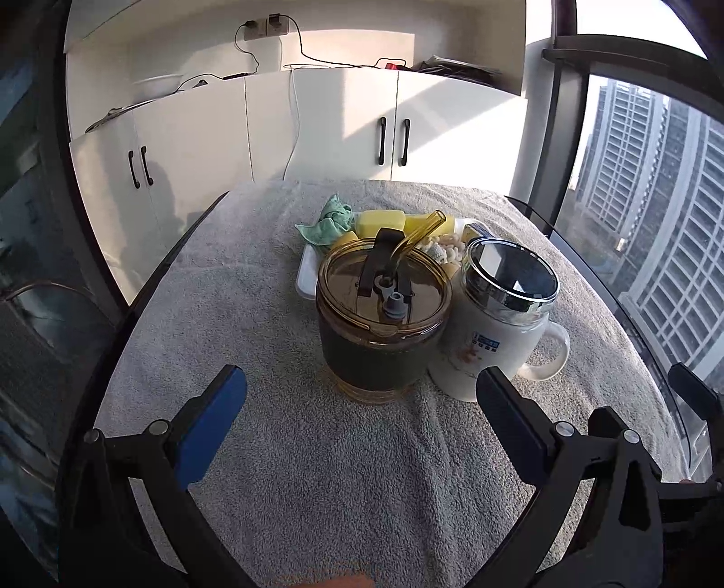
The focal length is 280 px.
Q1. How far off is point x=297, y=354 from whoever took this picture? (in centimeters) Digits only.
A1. 25.6

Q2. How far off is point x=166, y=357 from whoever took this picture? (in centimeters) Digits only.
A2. 23.9

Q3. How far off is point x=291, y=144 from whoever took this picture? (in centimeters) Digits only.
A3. 64.6

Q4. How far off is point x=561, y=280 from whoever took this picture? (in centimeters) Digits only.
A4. 36.5

